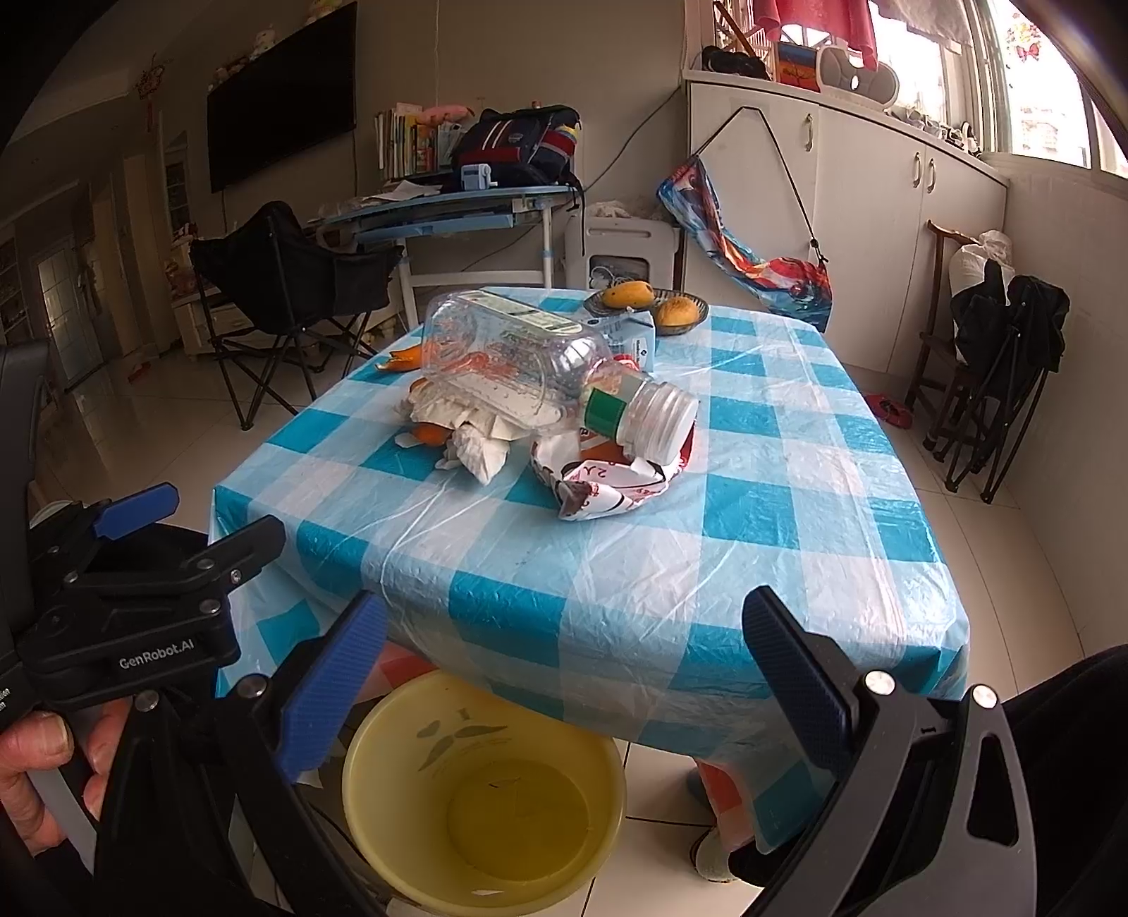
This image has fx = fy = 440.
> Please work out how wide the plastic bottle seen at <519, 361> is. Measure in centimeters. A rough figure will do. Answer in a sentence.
Side to side, the width of the plastic bottle seen at <519, 361> is about 7 centimeters.
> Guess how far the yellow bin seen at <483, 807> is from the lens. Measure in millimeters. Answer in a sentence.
The estimated depth of the yellow bin seen at <483, 807> from the camera is 412 millimeters.
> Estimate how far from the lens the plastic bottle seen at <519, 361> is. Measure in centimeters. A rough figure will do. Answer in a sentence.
The plastic bottle seen at <519, 361> lies at roughly 23 centimeters from the camera.
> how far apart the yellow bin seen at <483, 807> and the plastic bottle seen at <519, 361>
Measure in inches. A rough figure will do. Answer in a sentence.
A straight line from the yellow bin seen at <483, 807> to the plastic bottle seen at <519, 361> would be 20 inches long.
